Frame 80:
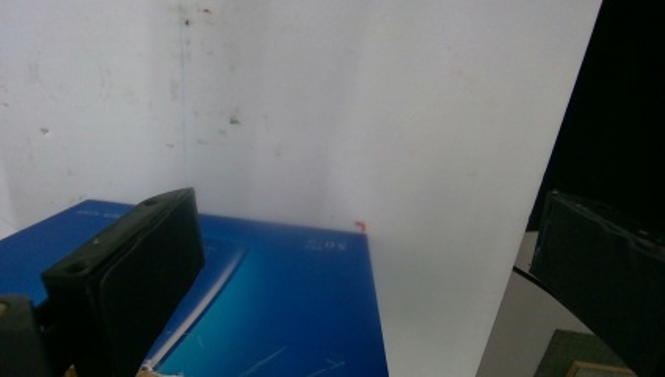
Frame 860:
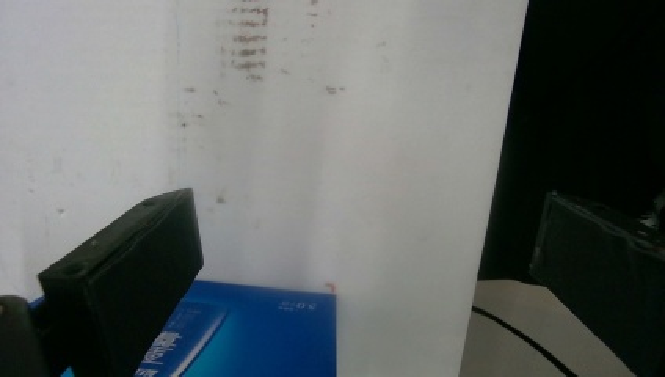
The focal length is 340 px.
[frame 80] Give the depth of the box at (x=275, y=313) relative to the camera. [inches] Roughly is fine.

The box at (x=275, y=313) sits about 7 inches away.

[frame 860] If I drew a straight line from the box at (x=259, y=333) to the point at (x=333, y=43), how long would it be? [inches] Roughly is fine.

Looks like 10 inches.

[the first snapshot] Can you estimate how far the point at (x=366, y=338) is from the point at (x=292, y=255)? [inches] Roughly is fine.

My estimate is 3 inches.

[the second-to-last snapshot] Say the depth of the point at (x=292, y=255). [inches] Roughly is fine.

Estimated at 10 inches.

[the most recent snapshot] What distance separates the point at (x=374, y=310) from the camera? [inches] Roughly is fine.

13 inches from the camera.

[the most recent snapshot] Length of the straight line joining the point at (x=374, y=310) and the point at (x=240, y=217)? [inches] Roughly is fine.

Around 6 inches.

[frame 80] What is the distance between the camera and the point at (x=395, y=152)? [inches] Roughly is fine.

That's 11 inches.

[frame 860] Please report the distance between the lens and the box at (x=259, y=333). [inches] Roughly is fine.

About 10 inches.

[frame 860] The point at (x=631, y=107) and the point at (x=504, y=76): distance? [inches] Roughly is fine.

It's about 8 inches.

